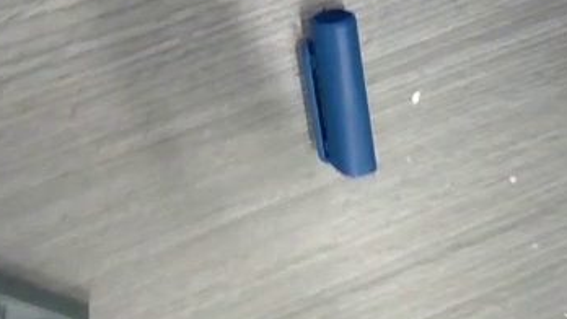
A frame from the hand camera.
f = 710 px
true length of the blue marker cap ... 1.6 inches
